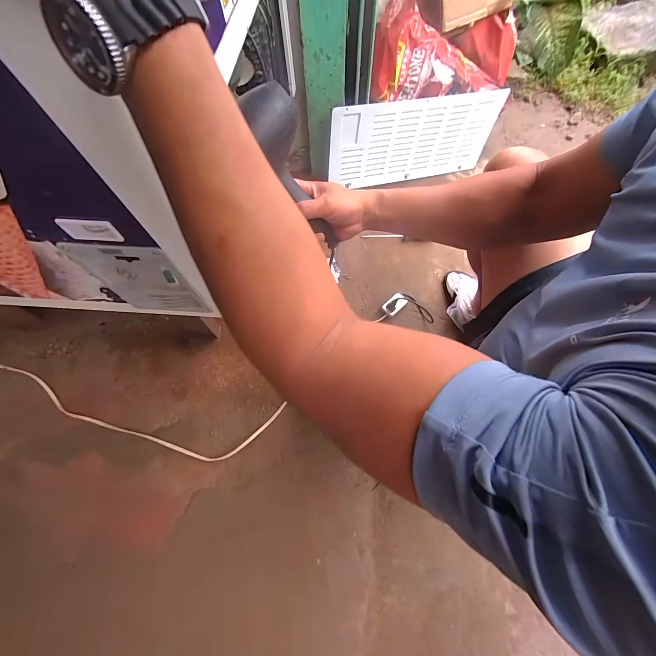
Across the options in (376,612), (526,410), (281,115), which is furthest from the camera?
(376,612)

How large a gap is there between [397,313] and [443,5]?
968 millimetres

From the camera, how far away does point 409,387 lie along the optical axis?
0.550 ft

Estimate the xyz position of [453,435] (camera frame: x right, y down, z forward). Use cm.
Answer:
(6.1, 5.2, 14.4)

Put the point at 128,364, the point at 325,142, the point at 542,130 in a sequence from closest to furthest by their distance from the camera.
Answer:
the point at 128,364
the point at 325,142
the point at 542,130

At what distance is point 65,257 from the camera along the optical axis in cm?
39.0

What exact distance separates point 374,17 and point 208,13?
652mm

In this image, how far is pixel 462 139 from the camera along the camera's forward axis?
107.0cm

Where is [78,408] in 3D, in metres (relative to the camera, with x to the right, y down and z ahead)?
(-0.656, 0.213, 0.785)

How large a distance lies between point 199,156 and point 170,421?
767 millimetres

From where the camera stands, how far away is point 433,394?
0.524ft

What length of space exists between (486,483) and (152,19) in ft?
0.867

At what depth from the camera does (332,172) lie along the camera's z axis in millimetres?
1026

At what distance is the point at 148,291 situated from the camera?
18.11 inches

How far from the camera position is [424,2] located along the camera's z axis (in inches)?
35.25

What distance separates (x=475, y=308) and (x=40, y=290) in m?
0.919

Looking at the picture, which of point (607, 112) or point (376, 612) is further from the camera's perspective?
point (607, 112)

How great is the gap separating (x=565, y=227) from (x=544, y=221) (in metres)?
0.027

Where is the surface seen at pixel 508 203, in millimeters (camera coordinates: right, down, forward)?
(239, -166, 396)

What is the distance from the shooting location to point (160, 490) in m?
0.722

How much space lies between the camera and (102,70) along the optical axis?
0.509ft

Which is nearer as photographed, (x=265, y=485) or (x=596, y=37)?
(x=265, y=485)

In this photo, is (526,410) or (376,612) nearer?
(526,410)
